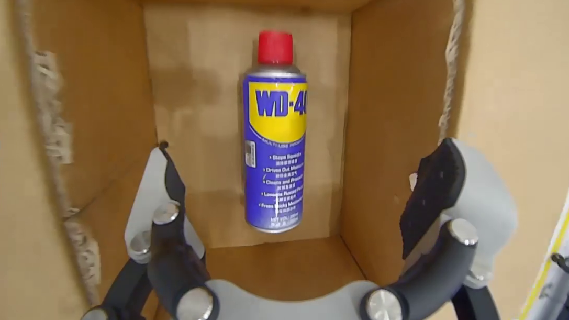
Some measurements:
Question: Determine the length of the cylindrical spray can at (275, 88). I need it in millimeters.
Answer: I'd say 191 mm.

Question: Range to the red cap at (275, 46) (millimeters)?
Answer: Close to 219 mm.

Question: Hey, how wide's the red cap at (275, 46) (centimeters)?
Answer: Looks like 3.0 cm.

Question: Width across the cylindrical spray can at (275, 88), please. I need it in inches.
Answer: That'd be about 2.2 in.

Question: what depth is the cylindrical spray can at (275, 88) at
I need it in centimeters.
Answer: I'd estimate 21.4 cm.

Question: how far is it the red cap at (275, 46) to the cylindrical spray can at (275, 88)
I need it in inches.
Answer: 1.5 in

